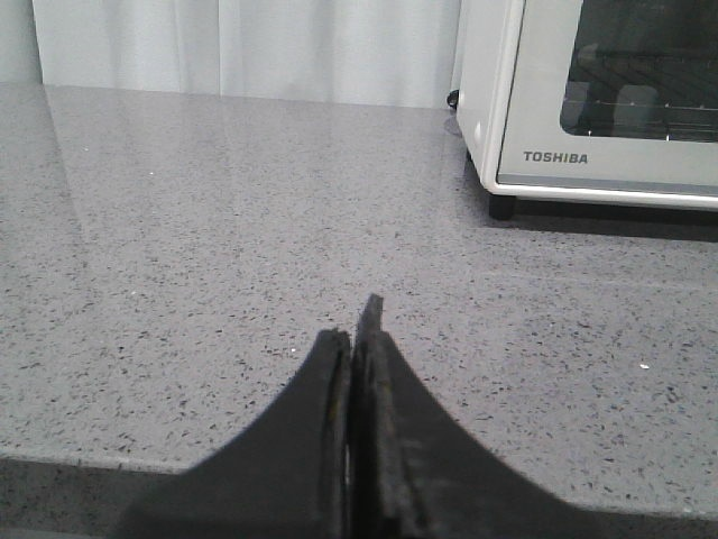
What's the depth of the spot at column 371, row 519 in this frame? around 0.076 m
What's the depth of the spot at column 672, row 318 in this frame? around 0.285 m
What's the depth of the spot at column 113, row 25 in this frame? around 0.735 m
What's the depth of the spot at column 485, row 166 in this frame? around 0.371 m
